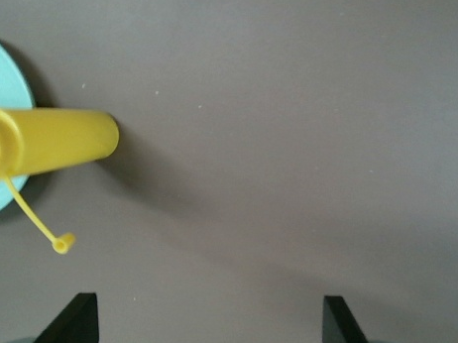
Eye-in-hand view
In the gripper's forward direction, the gap from the tips to the yellow bottle seen at <34, 143> measures 9 cm.
The TCP, moving up or down in the tool frame to center on the yellow bottle seen at <34, 143>, needs to go 6 cm up.
Relative to the gripper, the yellow bottle seen at <34, 143> is on the left.
